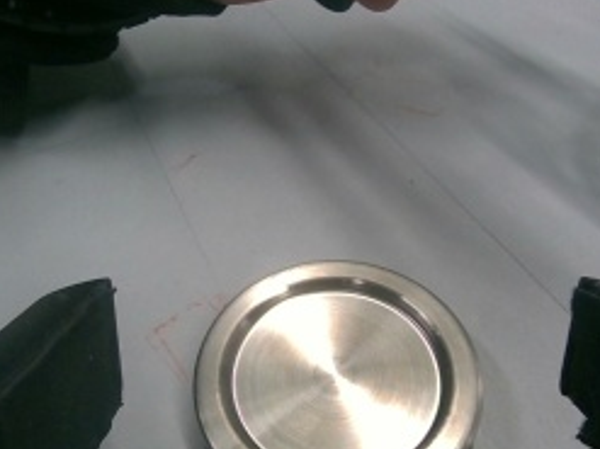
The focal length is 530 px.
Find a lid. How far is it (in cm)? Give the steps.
Location: (338, 379)
Edges: (197, 401), (479, 401)
Span in the image = 479 - 197 = 282 px
Physical span: about 6.8 cm
Depth = focal length * physical span / span in the image = 530 * 6.8 / 282 = 12.8 cm
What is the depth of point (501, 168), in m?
0.204
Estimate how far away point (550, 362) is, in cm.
15.1
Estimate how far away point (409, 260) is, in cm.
17.8
